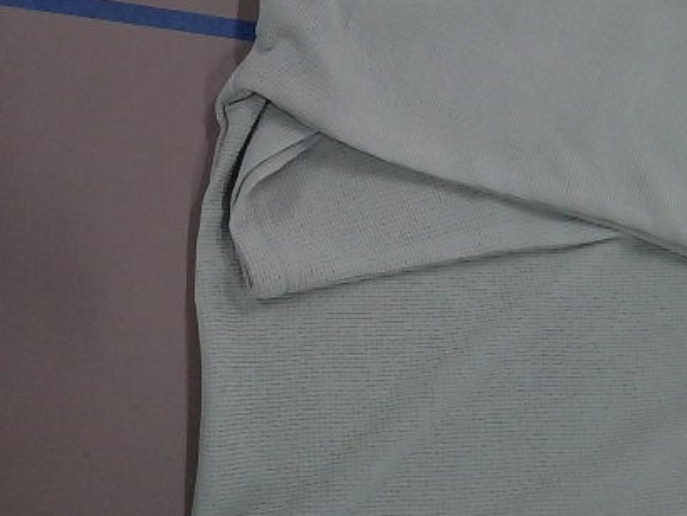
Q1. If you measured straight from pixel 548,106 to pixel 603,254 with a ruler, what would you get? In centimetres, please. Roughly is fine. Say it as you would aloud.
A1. eight centimetres

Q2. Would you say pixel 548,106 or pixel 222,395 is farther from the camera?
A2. pixel 548,106

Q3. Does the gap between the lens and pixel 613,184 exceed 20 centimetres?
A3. yes

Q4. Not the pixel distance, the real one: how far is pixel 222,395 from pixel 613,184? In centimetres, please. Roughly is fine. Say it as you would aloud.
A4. twenty-two centimetres

